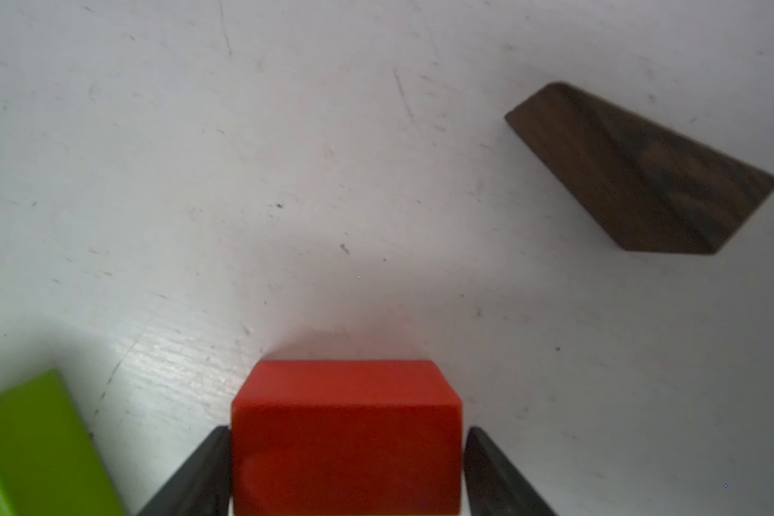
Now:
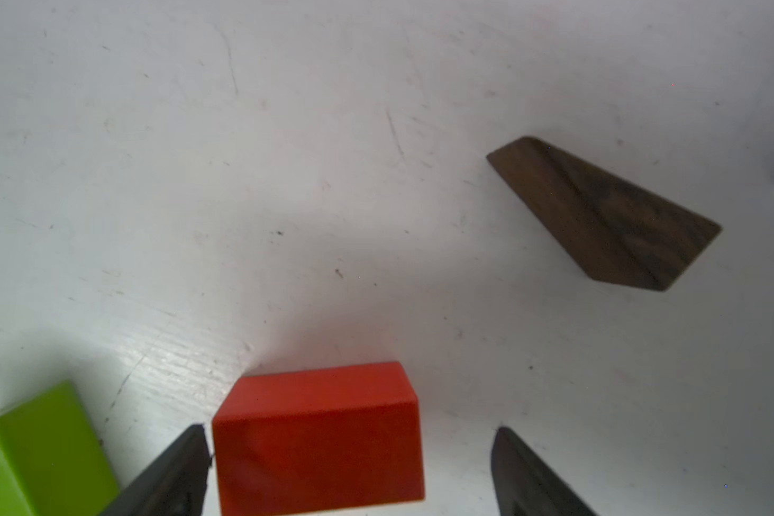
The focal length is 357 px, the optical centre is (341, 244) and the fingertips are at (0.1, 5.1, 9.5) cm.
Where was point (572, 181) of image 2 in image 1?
[606, 131]
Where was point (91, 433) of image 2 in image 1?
[80, 426]
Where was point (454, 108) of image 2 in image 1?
[468, 64]
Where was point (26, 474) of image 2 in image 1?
[4, 469]
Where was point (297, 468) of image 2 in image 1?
[320, 466]
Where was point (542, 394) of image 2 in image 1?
[569, 378]
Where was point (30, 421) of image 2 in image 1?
[8, 410]
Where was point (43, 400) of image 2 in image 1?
[25, 389]
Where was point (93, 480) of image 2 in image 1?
[83, 477]
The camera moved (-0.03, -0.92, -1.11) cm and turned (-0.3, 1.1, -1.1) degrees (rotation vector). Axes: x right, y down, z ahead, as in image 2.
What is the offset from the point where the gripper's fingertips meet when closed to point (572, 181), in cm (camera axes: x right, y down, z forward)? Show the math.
In image 1: (606, 131)
Lens distortion: small
Corrected for the turn = (606, 131) rotated by (0.3, -1.1, 1.1) degrees = (598, 136)
Disparity in y = 136 - 181 = -45 px
Pixels from centre = 136 - 244 = -108 px
Depth = (focal length * move down - pixels from centre * move ahead) / disparity = (357 * (-0.92) - (-108) * (-1.11)) / (-45) = (-328.44 - 119.88) / (-45) = -448.32 / (-45) = 10.0 cm
Right of the camera ~ 6.5 cm
Down from the camera ~ -1.6 cm
Offset = (right, down, depth) - fingertips = (6.5, -1.6, 10.0) - (0.1, 5.1, 9.5) = (6.4, -6.7, 0.5) cm
Between the fingers? no
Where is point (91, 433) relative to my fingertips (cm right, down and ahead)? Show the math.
In image 1: (80, 426)
Lens distortion: small
Corrected for the turn = (80, 426) rotated by (0.3, -1.1, 1.1) degrees = (67, 421)
Disparity in x = 67 - 91 = -24 px
Pixels from centre = 67 - 341 = -274 px
Depth = (focal length * move right - pixels from centre * move ahead) / disparity = (357 * (-0.03) - (-274) * (-1.11)) / (-24) = (-10.71 - 304.14) / (-24) = -314.85 / (-24) = 13.1 cm
Right of the camera ~ -9.2 cm
Down from the camera ~ 6.5 cm
Offset = (right, down, depth) - fingertips = (-9.2, 6.5, 13.1) - (0.1, 5.1, 9.5) = (-9.3, 1.4, 3.6) cm
Between the fingers? no
